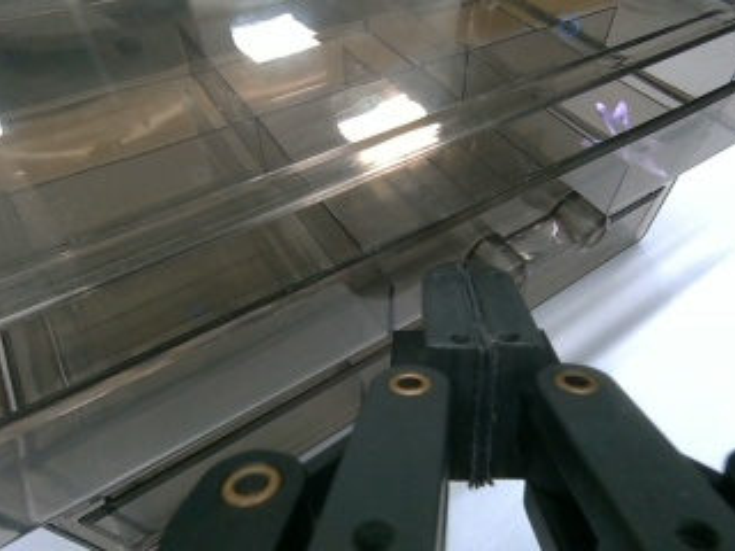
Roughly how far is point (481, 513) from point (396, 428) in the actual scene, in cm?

11 centimeters

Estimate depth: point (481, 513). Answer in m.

0.16 meters

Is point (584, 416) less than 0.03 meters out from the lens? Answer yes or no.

no

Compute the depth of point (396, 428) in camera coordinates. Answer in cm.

6 centimeters

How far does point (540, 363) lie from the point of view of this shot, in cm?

8 centimeters

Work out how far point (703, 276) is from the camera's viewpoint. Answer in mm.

213 millimeters

